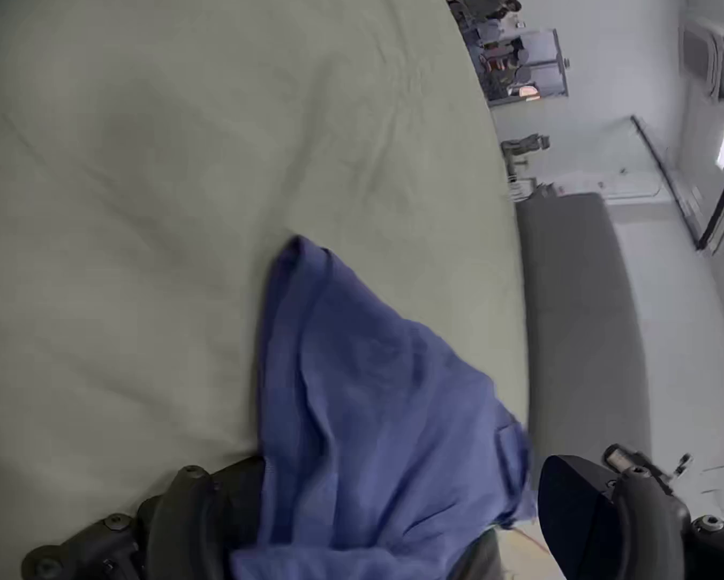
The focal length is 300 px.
camera depth of the surface at (643, 153) (m) = 5.18
depth difference (the surface at (575, 172) farther than the surface at (630, 191)) (m) = 1.12
less depth (the surface at (631, 304) vs the surface at (583, 137)) = surface at (631, 304)
lens-to-surface at (575, 187) distance (m) = 6.53
the surface at (628, 132) distance from viewpoint (m) = 4.95
